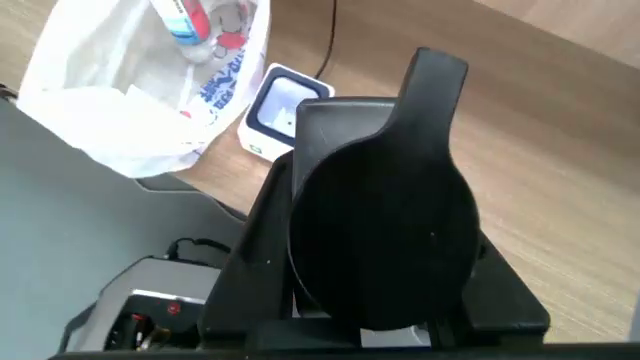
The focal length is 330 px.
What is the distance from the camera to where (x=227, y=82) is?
485 millimetres

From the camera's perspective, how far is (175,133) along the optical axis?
0.394 metres

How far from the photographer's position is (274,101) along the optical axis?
1.379ft

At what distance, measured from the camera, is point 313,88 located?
426 mm

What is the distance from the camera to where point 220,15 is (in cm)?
49.6

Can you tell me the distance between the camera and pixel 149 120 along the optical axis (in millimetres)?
399

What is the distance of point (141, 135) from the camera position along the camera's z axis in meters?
0.390
